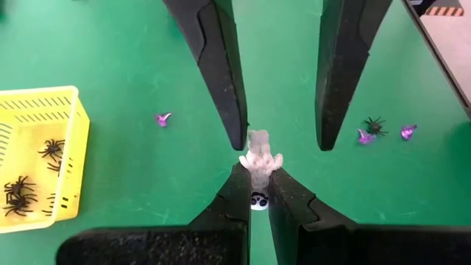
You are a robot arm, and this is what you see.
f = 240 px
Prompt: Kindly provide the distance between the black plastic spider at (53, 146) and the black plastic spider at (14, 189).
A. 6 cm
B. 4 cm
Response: A.

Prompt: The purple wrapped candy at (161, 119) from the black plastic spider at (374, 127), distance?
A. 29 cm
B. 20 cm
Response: A.

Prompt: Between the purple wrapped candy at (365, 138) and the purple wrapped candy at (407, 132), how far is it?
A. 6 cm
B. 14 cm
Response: A.

